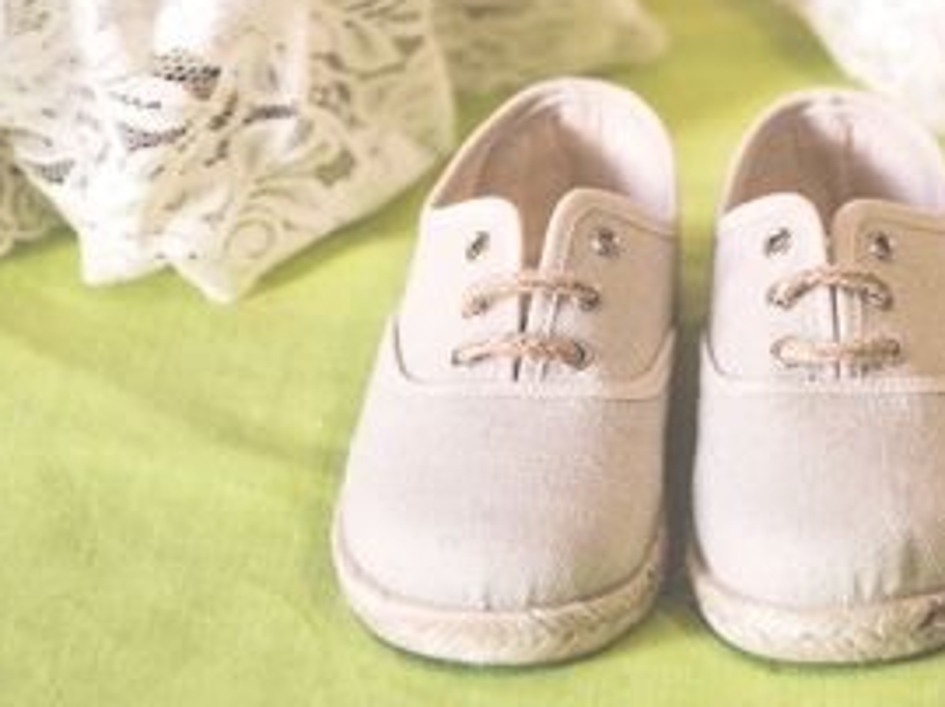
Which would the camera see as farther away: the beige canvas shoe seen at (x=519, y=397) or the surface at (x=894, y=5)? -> surface at (x=894, y=5)
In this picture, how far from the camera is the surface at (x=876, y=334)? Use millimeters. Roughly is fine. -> 663
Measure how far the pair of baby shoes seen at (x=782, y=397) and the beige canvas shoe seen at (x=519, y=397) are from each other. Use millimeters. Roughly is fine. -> 49
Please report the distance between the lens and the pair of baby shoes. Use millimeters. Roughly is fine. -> 658
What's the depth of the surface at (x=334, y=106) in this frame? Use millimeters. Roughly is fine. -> 740
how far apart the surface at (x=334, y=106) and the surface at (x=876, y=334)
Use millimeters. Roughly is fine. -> 140
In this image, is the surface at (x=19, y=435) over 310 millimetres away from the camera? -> Yes
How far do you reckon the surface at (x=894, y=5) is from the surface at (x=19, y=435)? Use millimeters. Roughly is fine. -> 213
